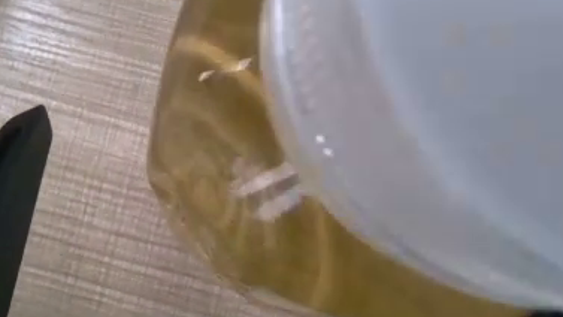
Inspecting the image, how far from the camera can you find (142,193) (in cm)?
18.0

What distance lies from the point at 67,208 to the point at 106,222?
16 millimetres

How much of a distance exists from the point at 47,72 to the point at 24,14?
26 millimetres

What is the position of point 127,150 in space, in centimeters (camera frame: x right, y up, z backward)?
(-5.8, 0.3, -18.0)

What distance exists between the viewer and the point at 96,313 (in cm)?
17.4

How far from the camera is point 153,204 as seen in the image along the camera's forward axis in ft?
0.59

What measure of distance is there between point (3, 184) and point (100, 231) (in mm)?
92

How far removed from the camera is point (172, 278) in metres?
0.18

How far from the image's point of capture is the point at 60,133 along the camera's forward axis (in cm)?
17.6

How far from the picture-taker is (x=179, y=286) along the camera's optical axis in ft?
0.59

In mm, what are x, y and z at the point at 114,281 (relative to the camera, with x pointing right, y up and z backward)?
(-62, -46, -176)

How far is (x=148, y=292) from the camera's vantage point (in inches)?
7.01

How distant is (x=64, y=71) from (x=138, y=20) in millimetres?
35

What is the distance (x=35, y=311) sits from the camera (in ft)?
0.56

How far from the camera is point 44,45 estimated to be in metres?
0.18

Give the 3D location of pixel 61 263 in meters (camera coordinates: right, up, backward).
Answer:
(-0.082, -0.040, -0.172)

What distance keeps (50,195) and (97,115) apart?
3.5cm

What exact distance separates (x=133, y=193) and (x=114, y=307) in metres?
0.04
